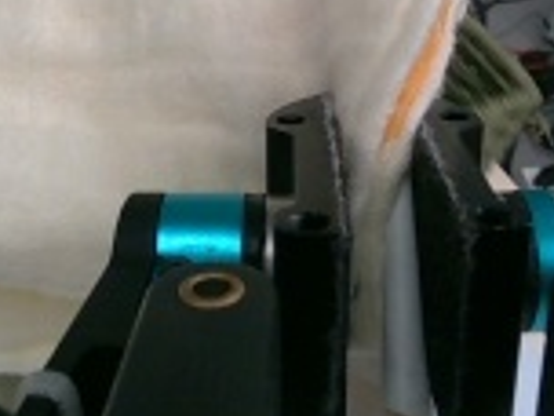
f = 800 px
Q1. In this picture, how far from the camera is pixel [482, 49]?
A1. Roughly 290 mm.

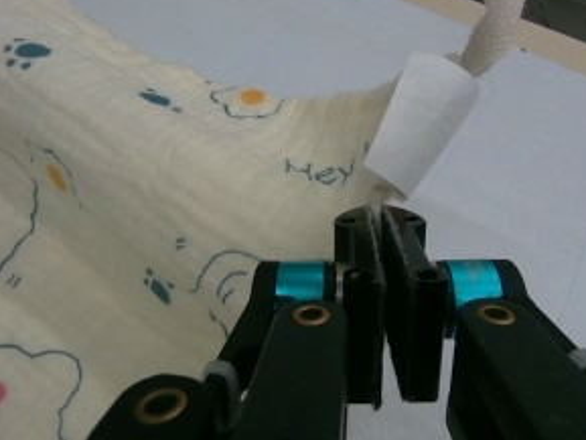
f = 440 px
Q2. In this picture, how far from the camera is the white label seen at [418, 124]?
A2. Roughly 147 mm.

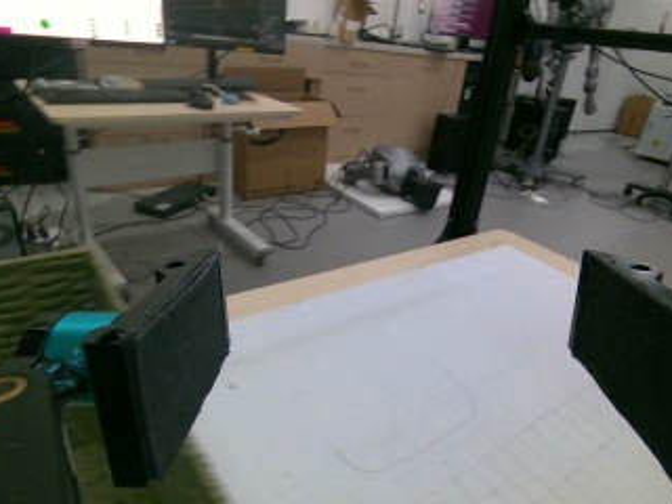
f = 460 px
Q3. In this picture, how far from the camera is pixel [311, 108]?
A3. Roughly 2488 mm.

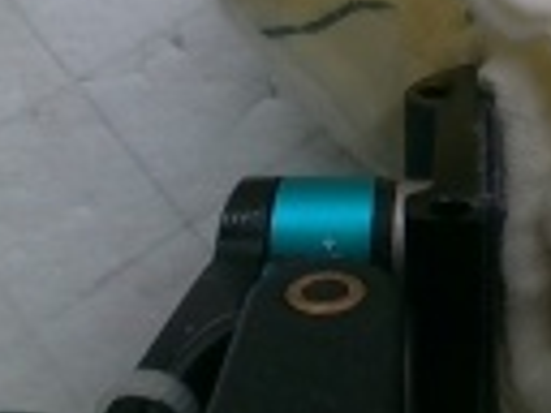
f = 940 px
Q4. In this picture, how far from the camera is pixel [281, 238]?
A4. Roughly 82 mm.

